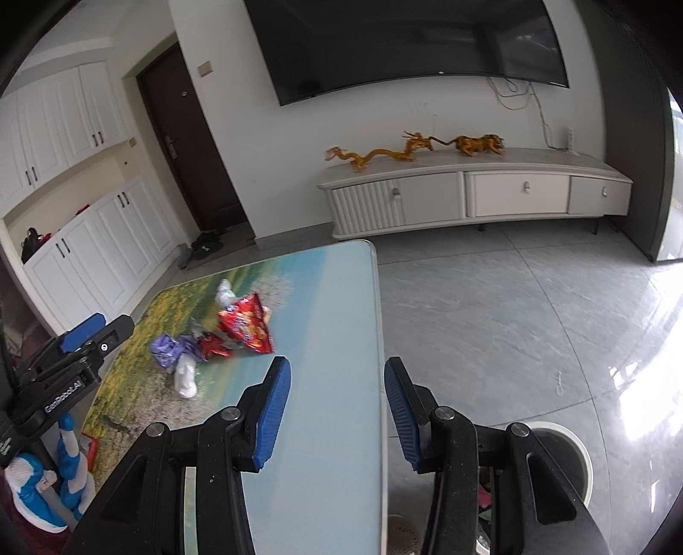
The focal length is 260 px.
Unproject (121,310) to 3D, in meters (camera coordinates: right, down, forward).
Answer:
(-1.703, 0.104, 1.554)

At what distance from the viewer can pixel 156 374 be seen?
35.6 cm

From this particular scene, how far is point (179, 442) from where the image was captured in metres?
0.063

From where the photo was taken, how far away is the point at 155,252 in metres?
1.927

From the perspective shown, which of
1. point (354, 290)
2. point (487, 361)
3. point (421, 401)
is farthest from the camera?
point (487, 361)

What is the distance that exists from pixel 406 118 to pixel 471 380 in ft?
3.789

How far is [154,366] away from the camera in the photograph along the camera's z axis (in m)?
0.372

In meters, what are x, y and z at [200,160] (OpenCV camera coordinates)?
(-1.199, -1.202, 1.846)

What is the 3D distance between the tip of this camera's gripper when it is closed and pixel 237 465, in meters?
0.076

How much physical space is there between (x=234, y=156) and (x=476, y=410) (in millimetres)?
1634

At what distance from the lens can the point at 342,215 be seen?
115.0 cm

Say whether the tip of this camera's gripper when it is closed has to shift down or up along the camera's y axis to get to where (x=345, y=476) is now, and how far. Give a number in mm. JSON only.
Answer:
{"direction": "down", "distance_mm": 121}

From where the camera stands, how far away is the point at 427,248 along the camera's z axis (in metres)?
1.214

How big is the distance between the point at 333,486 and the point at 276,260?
418 millimetres

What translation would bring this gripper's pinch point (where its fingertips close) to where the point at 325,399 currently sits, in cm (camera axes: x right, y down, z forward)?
(-1.4, 6.9, 13.0)

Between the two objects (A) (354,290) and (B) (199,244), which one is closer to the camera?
(A) (354,290)

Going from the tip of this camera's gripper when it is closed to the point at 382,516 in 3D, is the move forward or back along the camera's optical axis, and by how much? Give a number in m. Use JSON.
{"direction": "forward", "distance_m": 0.027}

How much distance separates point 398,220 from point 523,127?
935 mm

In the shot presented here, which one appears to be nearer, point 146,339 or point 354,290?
point 354,290

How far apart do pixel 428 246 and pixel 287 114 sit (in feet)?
3.229

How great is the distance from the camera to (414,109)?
979 millimetres

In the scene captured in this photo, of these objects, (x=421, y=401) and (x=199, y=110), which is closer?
(x=421, y=401)

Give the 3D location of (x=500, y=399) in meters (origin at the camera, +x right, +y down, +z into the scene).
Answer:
(0.456, 0.286, 0.591)

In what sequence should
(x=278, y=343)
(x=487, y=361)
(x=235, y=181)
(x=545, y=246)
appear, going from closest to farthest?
1. (x=278, y=343)
2. (x=487, y=361)
3. (x=545, y=246)
4. (x=235, y=181)

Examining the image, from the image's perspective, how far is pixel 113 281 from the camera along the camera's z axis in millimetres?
1483

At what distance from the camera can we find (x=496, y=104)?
87.5 centimetres

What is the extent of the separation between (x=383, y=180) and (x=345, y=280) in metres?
0.787
